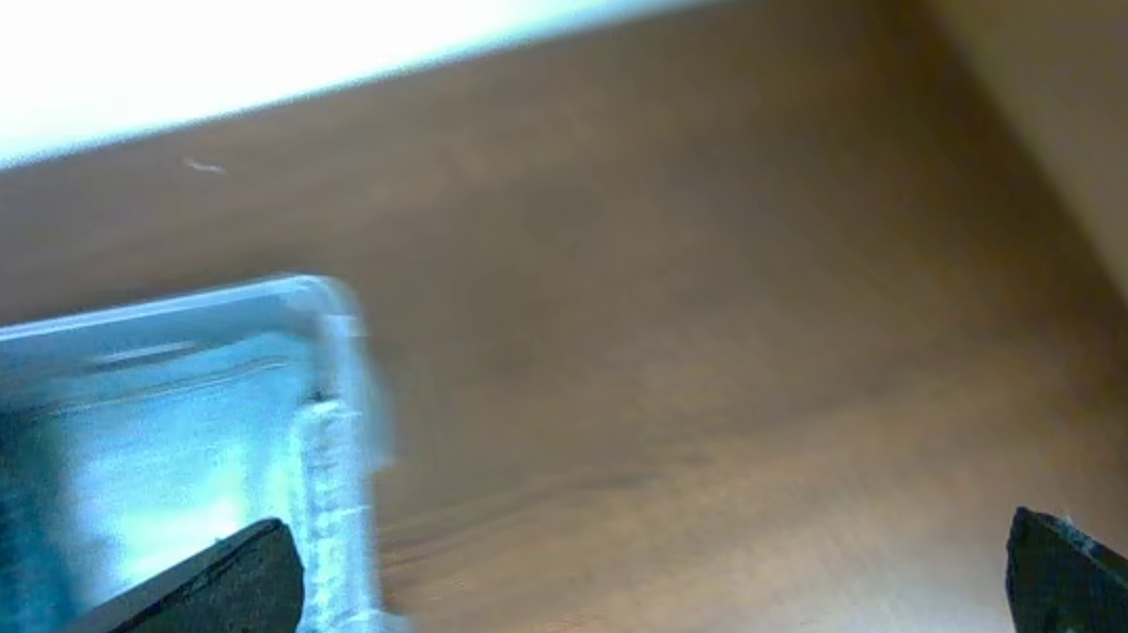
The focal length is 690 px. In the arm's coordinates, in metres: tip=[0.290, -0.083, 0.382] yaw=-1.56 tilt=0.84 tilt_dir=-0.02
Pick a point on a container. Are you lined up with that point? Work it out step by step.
Container: pixel (184, 404)
Going straight down, the gripper lands at: (602, 598)
Error right in the image ≈ -0.245 m
Error up in the image ≈ 0.098 m
Image right, in the arm's axes = (cos(yaw), sin(yaw)) = (cos(-1.56), sin(-1.56)) = (0.011, -1.000)
Image up, in the arm's axes = (-sin(yaw), cos(yaw)) = (1.000, 0.011)
Move = error right * image right + error up * image up = -0.245 * (0.011, -1.000) + 0.098 * (1.000, 0.011) = (0.095, 0.246) m
Goal = tip + move = (0.290, -0.083) + (0.095, 0.246) = (0.385, 0.163) m
Length of the move = sqrt(0.095^2 + 0.246^2) = 0.264 m
Lined up (within 0.02 m)? 0.264 >= 0.02, so no
